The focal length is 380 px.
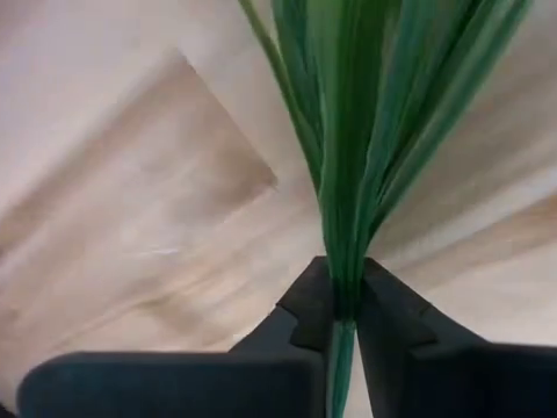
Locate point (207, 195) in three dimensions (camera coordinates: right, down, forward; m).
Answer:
(-0.022, -0.004, 0.119)

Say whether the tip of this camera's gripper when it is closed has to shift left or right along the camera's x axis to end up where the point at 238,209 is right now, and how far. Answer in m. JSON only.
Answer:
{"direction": "left", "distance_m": 0.032}

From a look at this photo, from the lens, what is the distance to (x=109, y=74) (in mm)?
107

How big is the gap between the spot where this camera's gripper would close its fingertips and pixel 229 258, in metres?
0.041

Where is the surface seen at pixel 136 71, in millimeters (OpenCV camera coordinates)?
(-38, -37, 105)

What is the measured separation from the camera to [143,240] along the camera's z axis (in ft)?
0.430

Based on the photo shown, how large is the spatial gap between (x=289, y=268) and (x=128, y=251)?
56 millimetres

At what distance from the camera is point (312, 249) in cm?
12.1

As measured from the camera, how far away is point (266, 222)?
0.119 metres

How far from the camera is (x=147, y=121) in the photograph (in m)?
0.111

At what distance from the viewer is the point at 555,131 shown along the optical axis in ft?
0.301

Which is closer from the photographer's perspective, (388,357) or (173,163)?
(388,357)

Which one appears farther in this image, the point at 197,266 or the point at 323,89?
the point at 197,266

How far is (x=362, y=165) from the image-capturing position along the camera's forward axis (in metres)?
0.094

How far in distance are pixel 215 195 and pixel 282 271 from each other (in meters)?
0.034

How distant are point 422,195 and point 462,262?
27 mm

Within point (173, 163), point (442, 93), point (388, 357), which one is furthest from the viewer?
point (173, 163)

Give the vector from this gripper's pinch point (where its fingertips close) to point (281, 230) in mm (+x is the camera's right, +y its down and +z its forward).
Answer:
(-18, -13, 12)

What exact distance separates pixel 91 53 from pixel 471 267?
12.7 centimetres

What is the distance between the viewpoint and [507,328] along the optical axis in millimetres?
121

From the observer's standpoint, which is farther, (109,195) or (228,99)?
(109,195)

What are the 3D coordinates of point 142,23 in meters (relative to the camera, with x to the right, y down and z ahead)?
(-0.035, -0.048, 0.100)

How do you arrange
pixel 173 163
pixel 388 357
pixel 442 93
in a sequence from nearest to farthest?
pixel 388 357
pixel 442 93
pixel 173 163

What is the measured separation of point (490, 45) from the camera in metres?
0.086

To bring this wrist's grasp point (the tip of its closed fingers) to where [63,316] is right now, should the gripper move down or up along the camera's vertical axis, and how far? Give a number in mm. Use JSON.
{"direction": "down", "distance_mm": 22}

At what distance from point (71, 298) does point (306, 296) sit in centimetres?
11.2

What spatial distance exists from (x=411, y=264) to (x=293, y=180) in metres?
0.046
